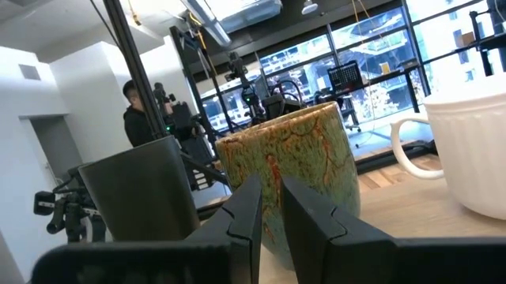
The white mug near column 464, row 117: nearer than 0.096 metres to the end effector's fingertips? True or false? False.
